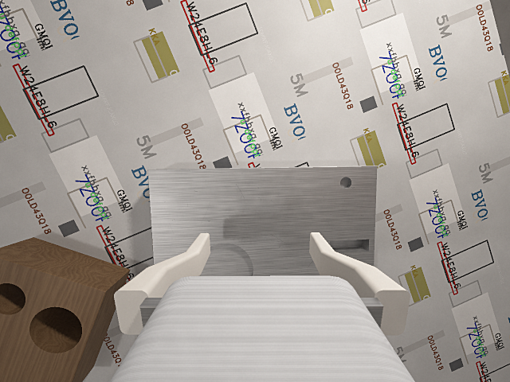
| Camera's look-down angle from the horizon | 83° |
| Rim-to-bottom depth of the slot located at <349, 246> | 1.1 centimetres |
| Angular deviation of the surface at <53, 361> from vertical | 90° |
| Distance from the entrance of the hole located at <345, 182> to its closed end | 0.6 centimetres |
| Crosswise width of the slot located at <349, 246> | 1.2 centimetres |
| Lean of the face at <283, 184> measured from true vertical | 90° |
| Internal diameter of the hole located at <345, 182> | 1.1 centimetres |
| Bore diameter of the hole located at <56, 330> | 4.1 centimetres |
